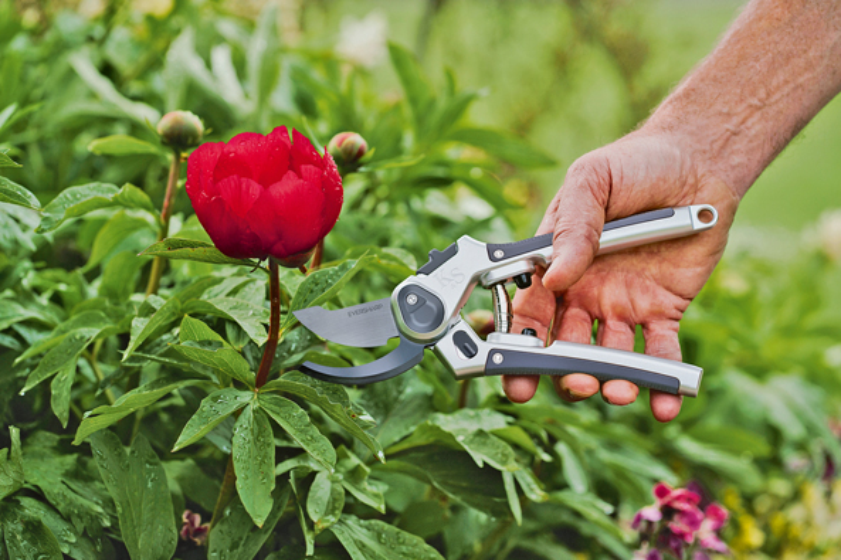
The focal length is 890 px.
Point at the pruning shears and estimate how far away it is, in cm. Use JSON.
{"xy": [502, 349], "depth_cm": 46.0}
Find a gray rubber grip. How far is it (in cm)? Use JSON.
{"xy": [573, 366], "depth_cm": 46.5}
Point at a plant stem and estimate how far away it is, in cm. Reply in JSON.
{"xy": [258, 382], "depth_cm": 41.5}
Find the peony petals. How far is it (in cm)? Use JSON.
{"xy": [264, 194], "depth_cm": 37.9}
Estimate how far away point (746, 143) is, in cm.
57.0
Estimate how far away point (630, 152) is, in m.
0.531
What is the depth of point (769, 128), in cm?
57.2
